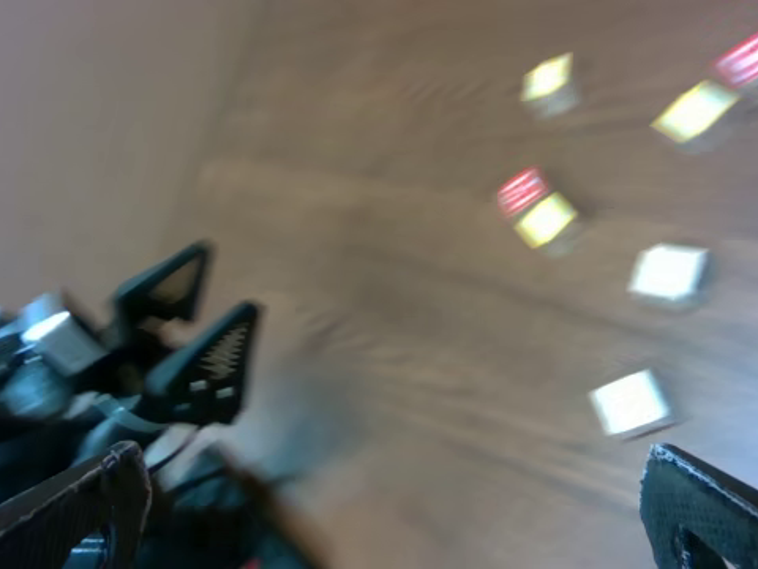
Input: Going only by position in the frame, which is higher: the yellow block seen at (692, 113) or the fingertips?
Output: the yellow block seen at (692, 113)
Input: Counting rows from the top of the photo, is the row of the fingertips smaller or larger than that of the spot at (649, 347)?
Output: larger
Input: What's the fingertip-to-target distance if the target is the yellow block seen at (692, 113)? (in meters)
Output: 0.348 meters
